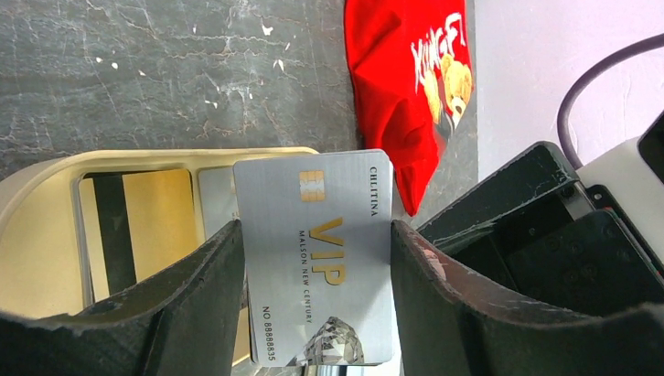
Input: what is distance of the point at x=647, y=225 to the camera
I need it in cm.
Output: approx. 16.1 cm
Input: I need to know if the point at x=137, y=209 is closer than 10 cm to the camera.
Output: no
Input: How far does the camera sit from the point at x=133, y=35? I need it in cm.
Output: approx. 18.9 cm
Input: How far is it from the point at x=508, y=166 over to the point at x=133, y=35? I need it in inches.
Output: approx. 7.3 in
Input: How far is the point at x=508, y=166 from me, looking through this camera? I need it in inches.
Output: approx. 6.8 in
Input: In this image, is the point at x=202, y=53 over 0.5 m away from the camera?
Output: no
